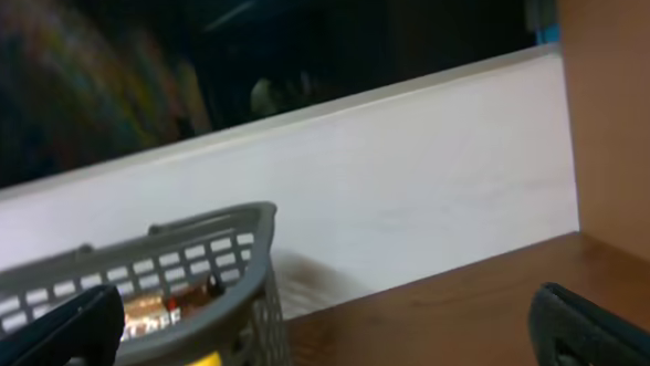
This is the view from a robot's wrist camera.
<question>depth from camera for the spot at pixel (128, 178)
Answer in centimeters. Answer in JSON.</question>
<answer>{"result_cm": 63.9}</answer>
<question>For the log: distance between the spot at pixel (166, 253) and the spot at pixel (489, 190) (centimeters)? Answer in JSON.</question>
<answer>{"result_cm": 58.5}</answer>
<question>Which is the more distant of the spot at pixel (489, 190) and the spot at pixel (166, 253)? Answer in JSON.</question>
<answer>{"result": "spot at pixel (489, 190)"}</answer>
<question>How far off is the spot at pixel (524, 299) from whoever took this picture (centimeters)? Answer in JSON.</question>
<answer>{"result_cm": 57.6}</answer>
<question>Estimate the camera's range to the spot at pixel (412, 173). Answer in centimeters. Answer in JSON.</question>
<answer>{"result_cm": 67.9}</answer>
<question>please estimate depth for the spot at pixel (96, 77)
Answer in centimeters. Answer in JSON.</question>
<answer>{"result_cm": 68.9}</answer>
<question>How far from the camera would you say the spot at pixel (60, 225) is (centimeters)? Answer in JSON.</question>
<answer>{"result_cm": 64.2}</answer>
